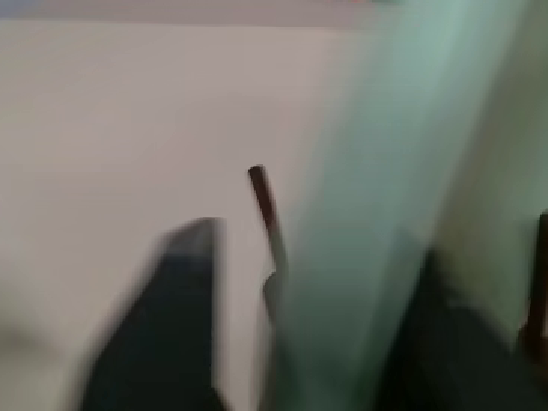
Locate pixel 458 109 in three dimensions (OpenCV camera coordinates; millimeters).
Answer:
(21, -11, 71)

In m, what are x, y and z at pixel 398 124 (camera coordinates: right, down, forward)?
(0.014, -0.009, 0.070)

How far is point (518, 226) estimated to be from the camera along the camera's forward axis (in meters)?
0.174

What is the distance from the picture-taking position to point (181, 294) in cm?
7.1

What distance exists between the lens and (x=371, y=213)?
0.068 metres

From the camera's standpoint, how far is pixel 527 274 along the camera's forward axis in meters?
0.193

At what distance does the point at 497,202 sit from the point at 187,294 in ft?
0.349

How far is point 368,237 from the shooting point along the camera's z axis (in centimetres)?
6.8

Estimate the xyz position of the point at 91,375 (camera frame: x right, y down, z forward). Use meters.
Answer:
(-0.020, 0.018, 0.063)

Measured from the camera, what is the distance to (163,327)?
66 mm

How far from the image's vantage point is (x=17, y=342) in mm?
326

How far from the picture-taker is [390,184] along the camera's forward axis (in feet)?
0.222

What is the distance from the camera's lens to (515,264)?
0.182m
